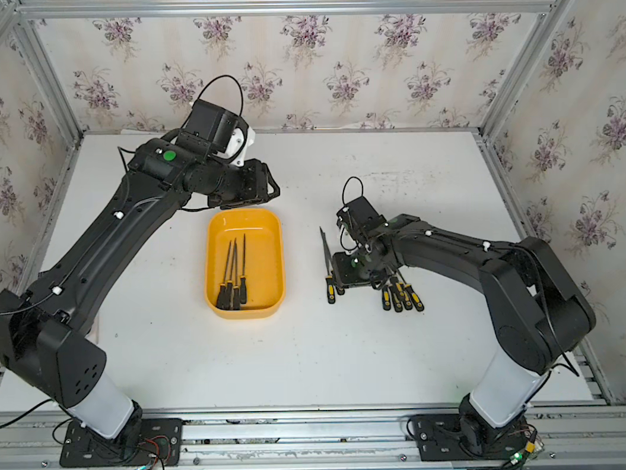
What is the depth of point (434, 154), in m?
1.191
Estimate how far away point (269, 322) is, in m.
0.887
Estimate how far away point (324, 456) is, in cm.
74.2
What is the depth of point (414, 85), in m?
1.176
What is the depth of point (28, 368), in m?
0.450
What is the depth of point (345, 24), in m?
1.040
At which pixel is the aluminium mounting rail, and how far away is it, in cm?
(352, 439), 76.4 cm
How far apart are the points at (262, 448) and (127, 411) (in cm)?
25.5
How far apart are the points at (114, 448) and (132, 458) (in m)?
0.109
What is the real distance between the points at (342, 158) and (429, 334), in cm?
48.4
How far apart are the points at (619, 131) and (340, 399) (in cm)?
74.0
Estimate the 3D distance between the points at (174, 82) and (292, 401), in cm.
80.3
